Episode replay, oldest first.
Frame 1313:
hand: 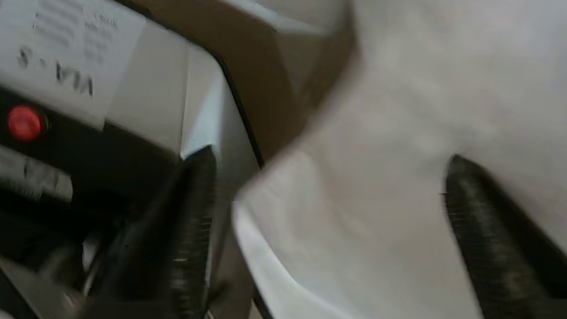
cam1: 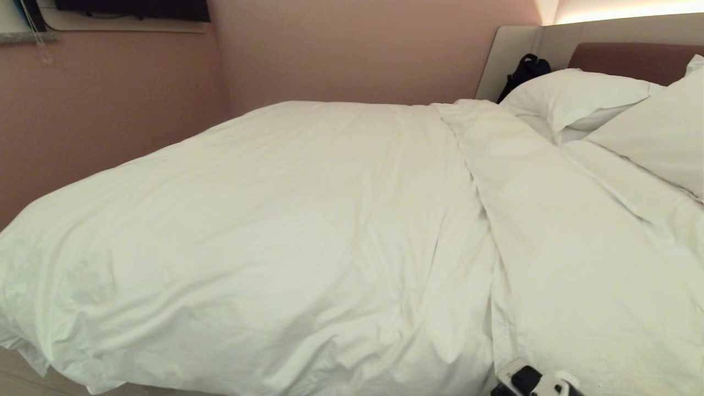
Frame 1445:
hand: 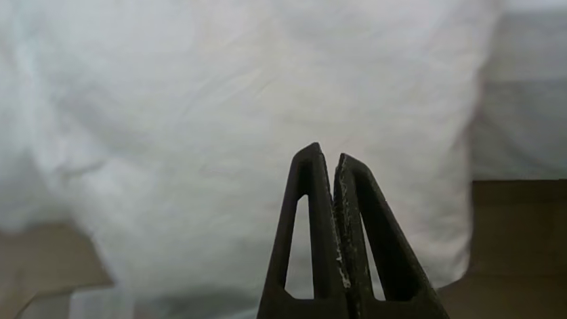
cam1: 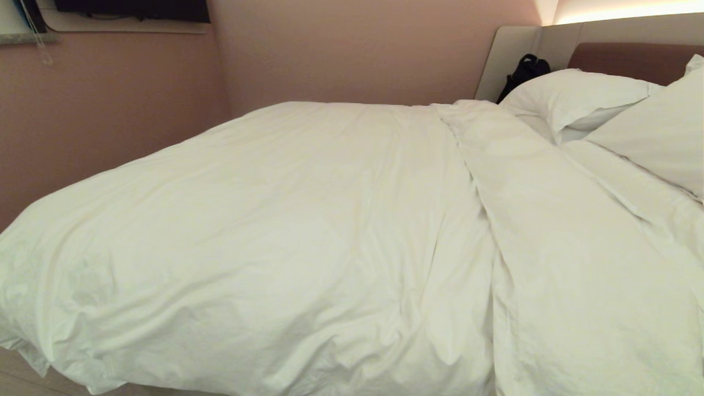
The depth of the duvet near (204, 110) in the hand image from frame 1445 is 26.8cm.
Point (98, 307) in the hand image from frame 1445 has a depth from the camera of 61.9cm.
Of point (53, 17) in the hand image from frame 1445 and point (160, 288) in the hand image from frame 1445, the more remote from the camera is point (160, 288) in the hand image from frame 1445.
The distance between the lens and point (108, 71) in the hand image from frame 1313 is 37.7cm.
